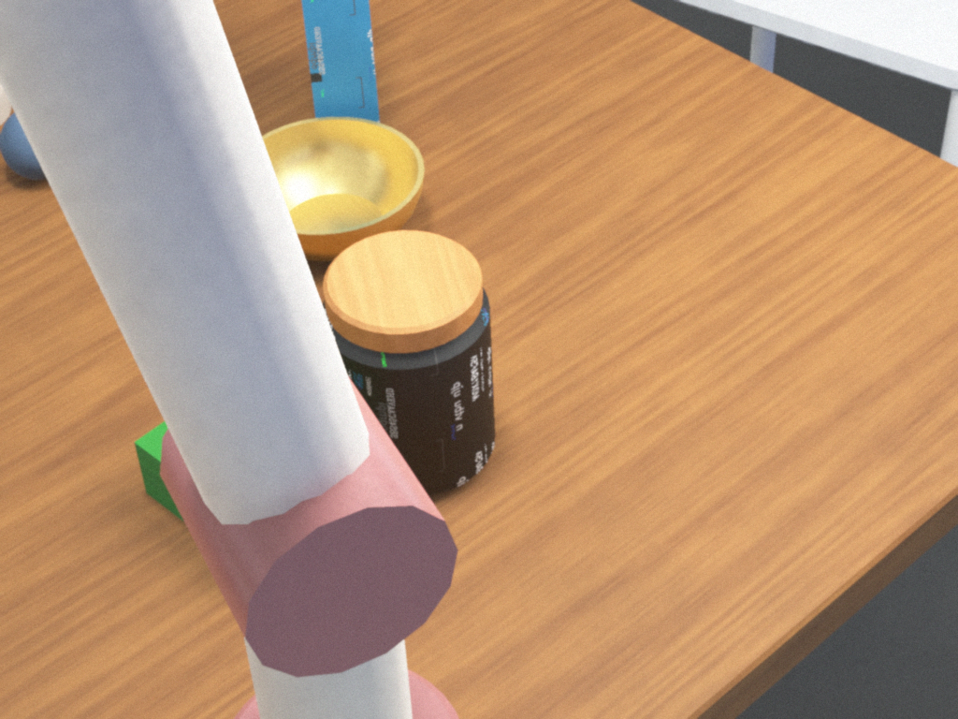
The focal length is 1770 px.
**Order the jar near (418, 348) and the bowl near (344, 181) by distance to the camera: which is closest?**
the jar

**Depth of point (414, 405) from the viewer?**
79.2 centimeters

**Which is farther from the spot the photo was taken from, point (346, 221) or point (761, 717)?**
point (761, 717)

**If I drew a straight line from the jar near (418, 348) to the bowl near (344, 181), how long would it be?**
26.0 centimeters

